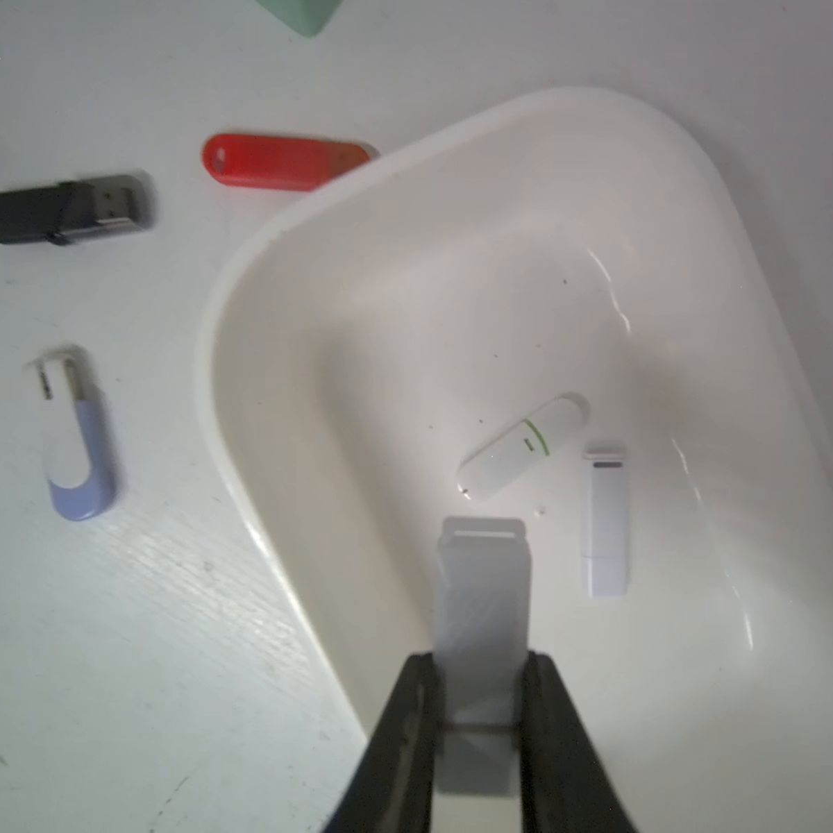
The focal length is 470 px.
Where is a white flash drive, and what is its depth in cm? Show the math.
Location: (606, 513)
Opposite edges: (606, 452), (606, 596)
Apparent size = 596 - 452 = 144 px
Real size: about 5.9 cm
Depth = focal length * real size / apparent size = 470 * 5.9 / 144 = 19.3 cm
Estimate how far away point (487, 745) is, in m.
0.083
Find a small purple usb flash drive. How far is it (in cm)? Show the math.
Location: (78, 470)
Opposite edges: (43, 441), (102, 428)
Apparent size = sqrt((102 - 43)^2 + (441 - 428)^2) = 60 px
Real size: about 2.3 cm
Depth = focal length * real size / apparent size = 470 * 2.3 / 60 = 18.0 cm
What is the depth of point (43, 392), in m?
0.182
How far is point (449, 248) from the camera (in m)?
0.193
